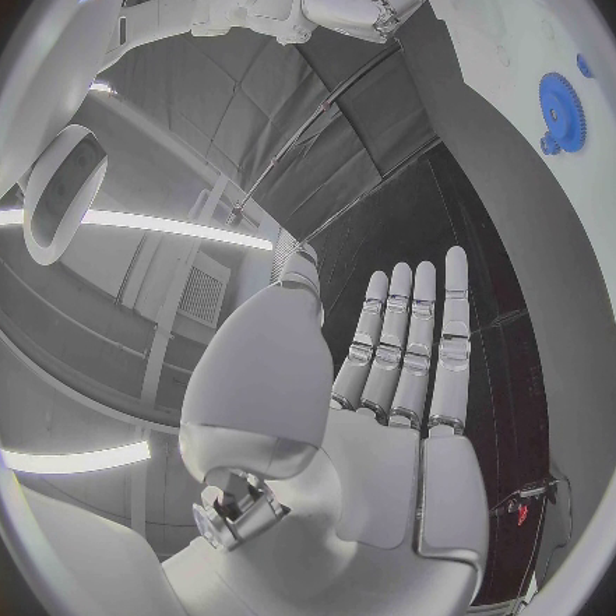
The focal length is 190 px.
viewer distance to the point at (x=323, y=175): 111.1 centimeters
camera depth of the point at (x=442, y=136): 45.3 centimeters
the point at (x=373, y=240) distance from lens: 101.9 centimeters
the point at (x=355, y=298) depth (from camera): 105.0 centimeters
